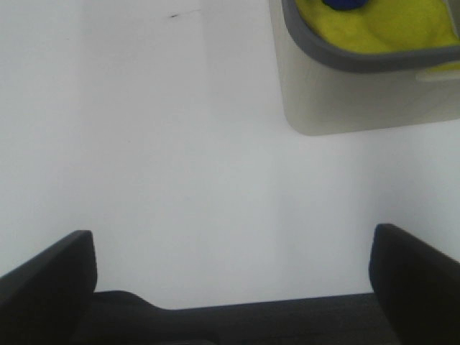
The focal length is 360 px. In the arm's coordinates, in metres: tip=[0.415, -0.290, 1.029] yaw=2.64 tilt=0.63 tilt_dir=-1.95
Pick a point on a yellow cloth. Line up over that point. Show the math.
Yellow cloth: pixel (381, 26)
Going straight down, the gripper lands at: (247, 254)
Error right in the picture ≈ 0.145 m
Error up in the picture ≈ 0.232 m
Picture right, in the arm's axes = (cos(yaw), sin(yaw)) = (cos(2.64), sin(2.64)) = (-0.877, 0.481)
Picture up, in the arm's axes = (-sin(yaw), cos(yaw)) = (-0.481, -0.877)
Move = error right × picture right + error up × picture up = 0.145 × (-0.877, 0.481) + 0.232 × (-0.481, -0.877) = (-0.239, -0.134) m
Goal = tip + move = (0.415, -0.290) + (-0.239, -0.134) = (0.176, -0.424) m
Distance to move = √((-0.239)² + (-0.134)²) = 0.274 m
Lined up to begin with (within 0.02 m)? 0.274 ≥ 0.02, so no
